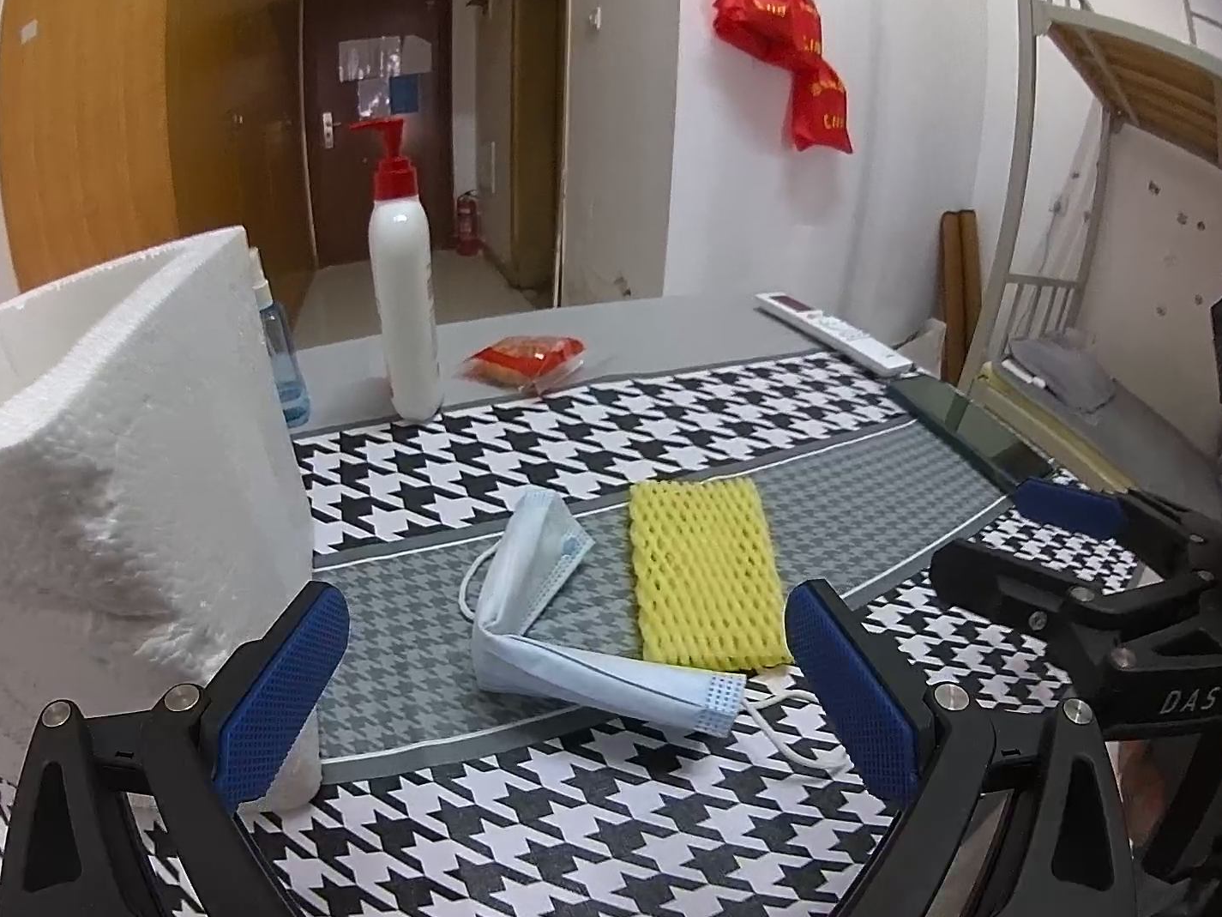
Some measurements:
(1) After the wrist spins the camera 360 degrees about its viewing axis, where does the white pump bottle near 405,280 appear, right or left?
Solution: Left.
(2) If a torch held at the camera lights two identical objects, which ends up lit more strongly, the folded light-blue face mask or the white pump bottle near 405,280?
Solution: The folded light-blue face mask.
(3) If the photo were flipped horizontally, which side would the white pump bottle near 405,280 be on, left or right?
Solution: Right.
